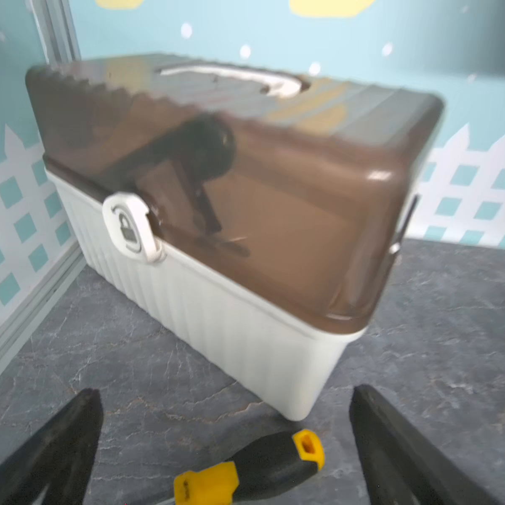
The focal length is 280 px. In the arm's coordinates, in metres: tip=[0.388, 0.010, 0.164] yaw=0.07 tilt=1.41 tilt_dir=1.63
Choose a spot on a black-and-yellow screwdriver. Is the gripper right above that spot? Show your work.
Black-and-yellow screwdriver: at (250, 472)
Where the gripper would land: below the picture
Error right in the picture ≈ 0.020 m
Error up in the picture ≈ 0.023 m
Picture right, in the arm's axes = (cos(yaw), sin(yaw)) = (cos(0.07), sin(0.07)) = (0.998, 0.070)
Picture up, in the arm's axes = (-sin(yaw), cos(yaw)) = (-0.070, 0.998)
Move = error right × picture right + error up × picture up = 0.020 × (0.998, 0.070) + 0.023 × (-0.070, 0.998) = (0.018, 0.024) m
Goal = tip + move = (0.388, 0.010) + (0.018, 0.024) = (0.406, 0.034) m
Length of the move = √(0.018² + 0.024²) = 0.030 m
Lined up (within 0.02 m)? 0.030 ≥ 0.02, so no
